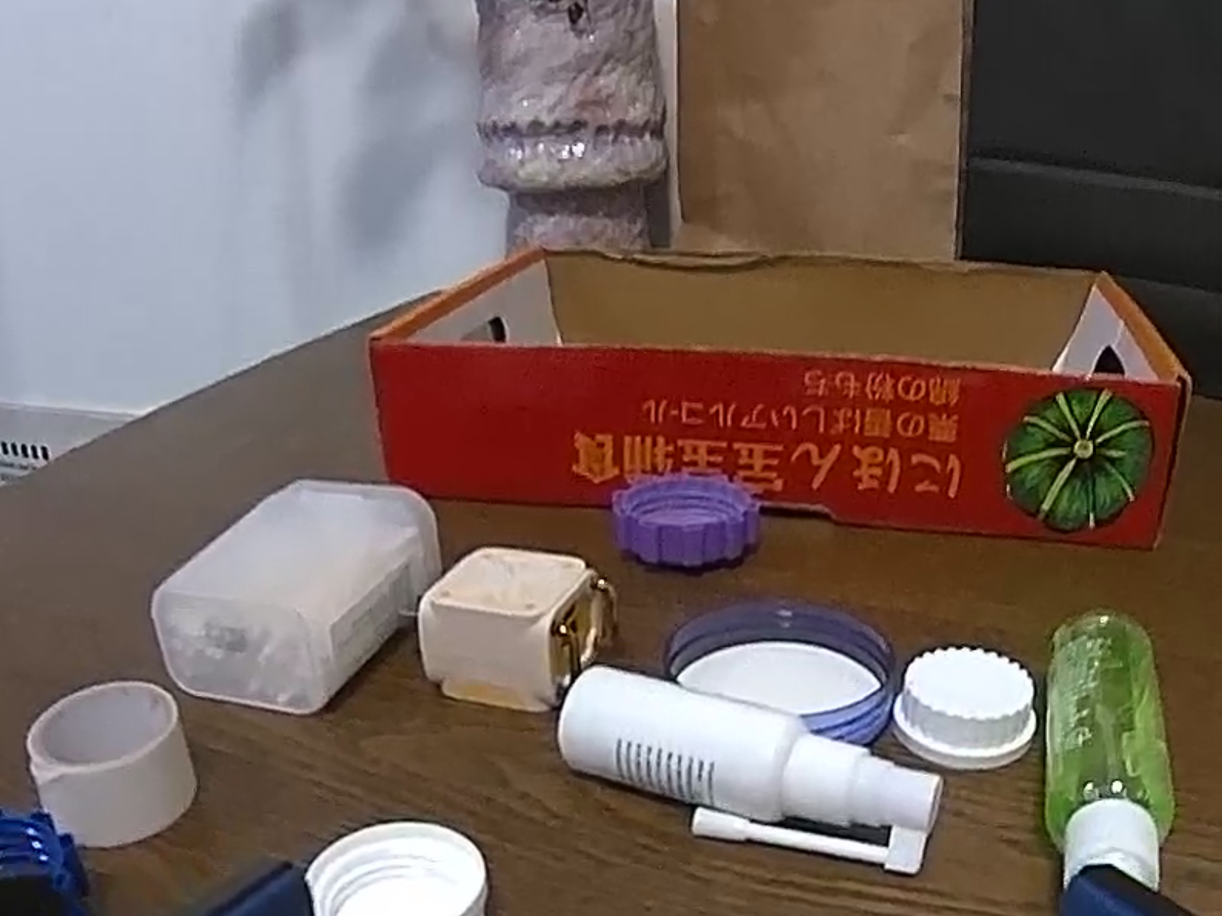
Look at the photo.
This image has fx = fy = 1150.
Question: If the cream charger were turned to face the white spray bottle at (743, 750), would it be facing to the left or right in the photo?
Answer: right

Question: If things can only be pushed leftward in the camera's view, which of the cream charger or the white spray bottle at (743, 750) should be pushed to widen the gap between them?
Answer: the cream charger

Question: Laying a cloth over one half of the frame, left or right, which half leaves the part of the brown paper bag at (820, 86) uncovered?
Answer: left

